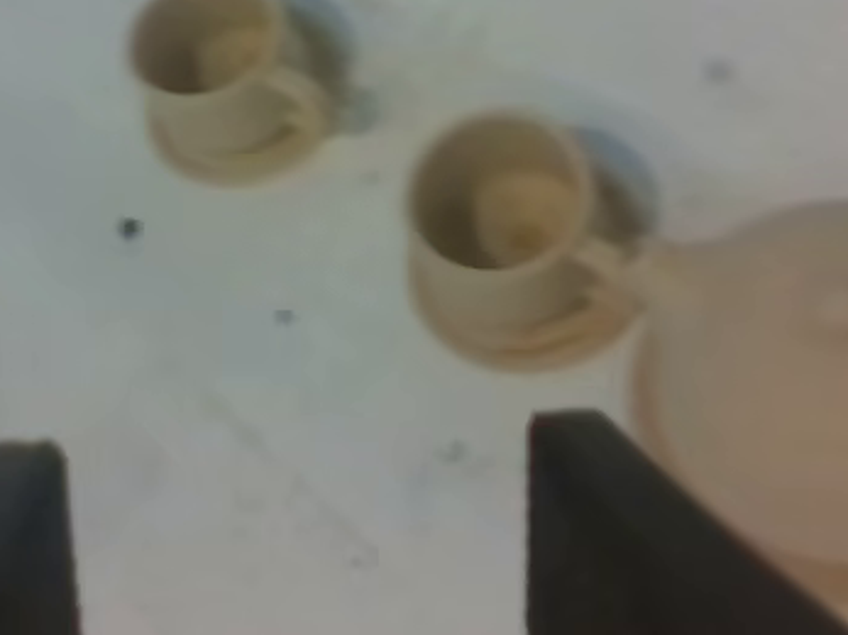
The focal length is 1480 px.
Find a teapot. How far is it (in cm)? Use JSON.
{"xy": [822, 377], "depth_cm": 34.2}
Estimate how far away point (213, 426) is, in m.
0.459
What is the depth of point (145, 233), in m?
0.504
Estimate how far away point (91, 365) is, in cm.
48.5
